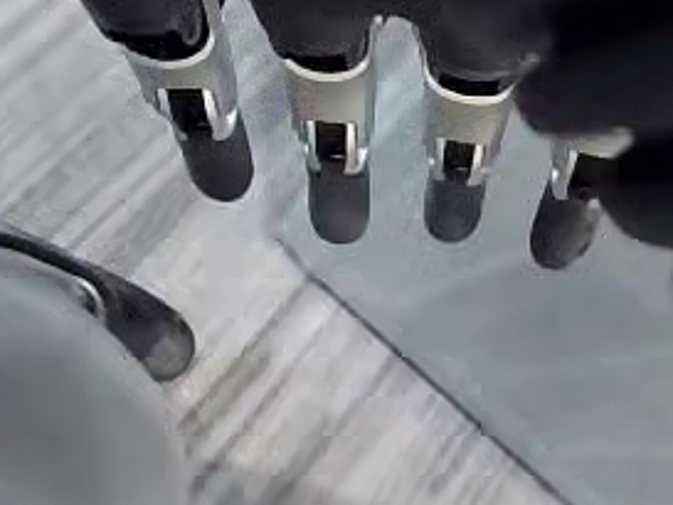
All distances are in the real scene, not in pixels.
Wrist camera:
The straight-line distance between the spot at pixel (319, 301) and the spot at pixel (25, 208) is 22cm.
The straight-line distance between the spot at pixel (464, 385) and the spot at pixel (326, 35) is 56cm.
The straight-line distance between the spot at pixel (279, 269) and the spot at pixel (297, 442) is 14cm.
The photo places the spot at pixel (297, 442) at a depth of 61cm.
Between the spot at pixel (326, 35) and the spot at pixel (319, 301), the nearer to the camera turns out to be the spot at pixel (326, 35).
